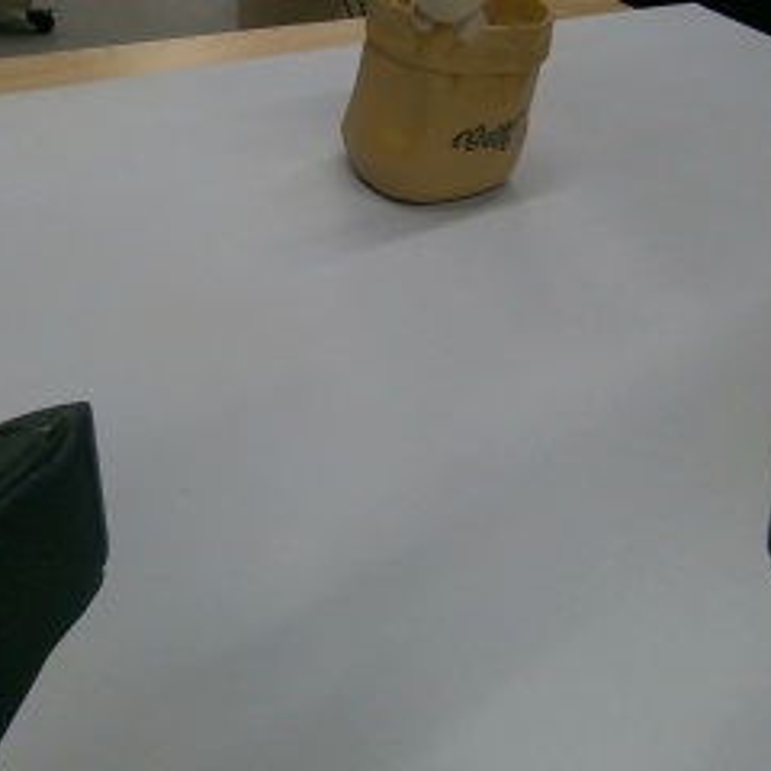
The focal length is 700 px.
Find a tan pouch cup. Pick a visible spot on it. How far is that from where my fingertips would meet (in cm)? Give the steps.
Where the fingertips would meet: at (423, 432), depth ≈ 11.4 cm
Tan pouch cup: at (435, 117), depth ≈ 28.7 cm
Ahead = object depth - fingertip depth = 28.7 - 11.4 = 17.3 cm
Right of the fingertips ≈ 2.0 cm
Down from the fingertips ≈ -11.8 cm
Total distance = √(ahead² + right² + down²) = √(17.3² + 2.0² + (-11.8)²) = 21.0 cm
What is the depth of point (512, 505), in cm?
20.6
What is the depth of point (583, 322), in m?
0.271
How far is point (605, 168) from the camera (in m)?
0.367
